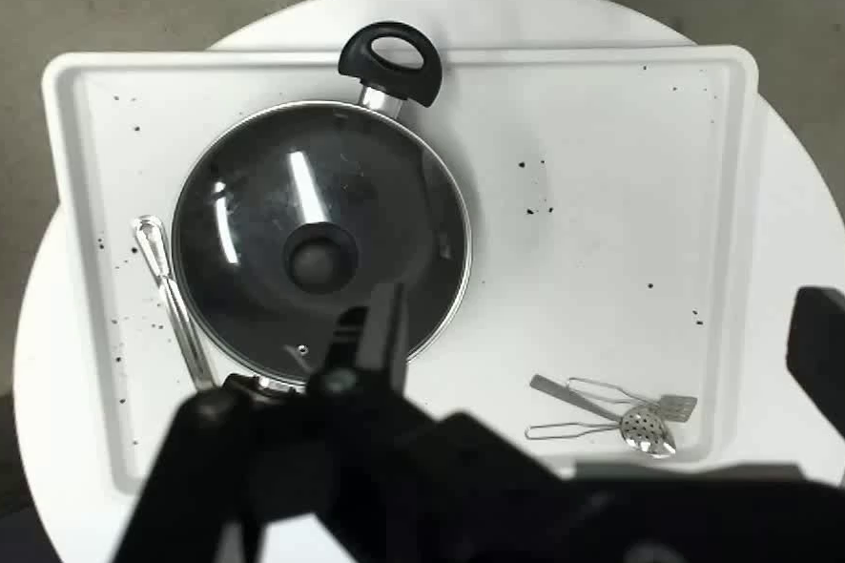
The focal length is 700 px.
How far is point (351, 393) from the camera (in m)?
0.11
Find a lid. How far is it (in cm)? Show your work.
Location: (320, 214)
Endpoints: (178, 273), (461, 199)
Apparent span = √((461 - 178)² + (273 - 199)²) = 293 px
Real span ≈ 26.1 cm
Distance = focal length · real span / apparent span = 700 · 26.1 / 293 = 62.4 cm
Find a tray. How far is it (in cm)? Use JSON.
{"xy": [596, 140], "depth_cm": 68.6}
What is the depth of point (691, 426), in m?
0.76
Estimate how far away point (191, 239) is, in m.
0.62
